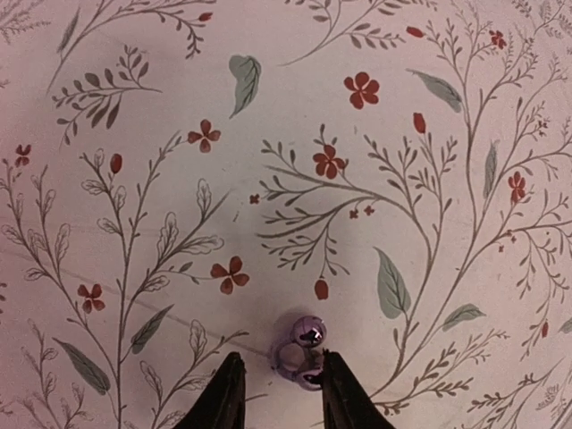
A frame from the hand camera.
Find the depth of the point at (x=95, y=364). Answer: 10.7 centimetres
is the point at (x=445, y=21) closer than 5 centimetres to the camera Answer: no
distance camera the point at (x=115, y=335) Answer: 10.9 centimetres
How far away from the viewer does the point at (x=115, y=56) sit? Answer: 11.1 centimetres
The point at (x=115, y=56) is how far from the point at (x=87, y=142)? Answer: 4.1 centimetres
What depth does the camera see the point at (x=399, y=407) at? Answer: 11.8 centimetres
